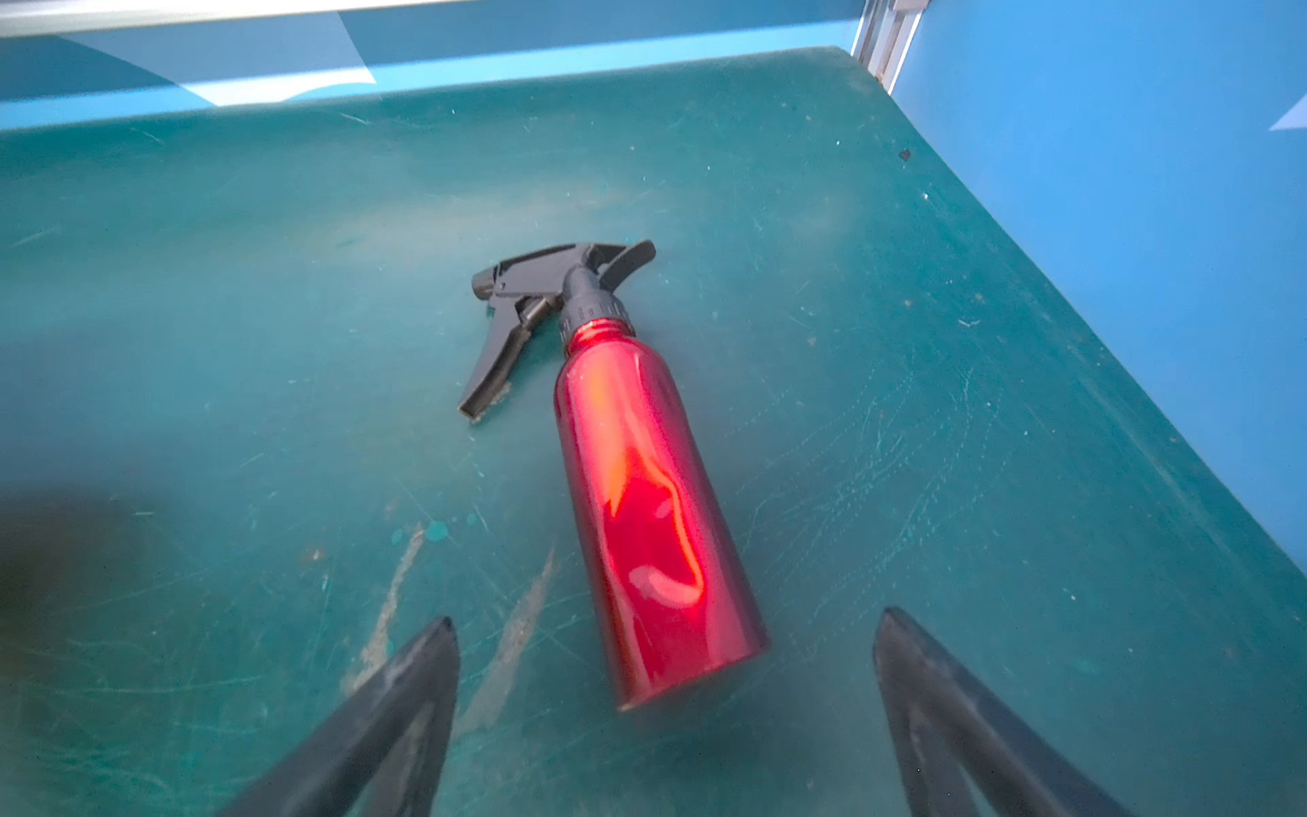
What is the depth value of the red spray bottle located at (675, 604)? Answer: About 13 centimeters
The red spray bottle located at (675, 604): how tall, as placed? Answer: About 4 centimeters
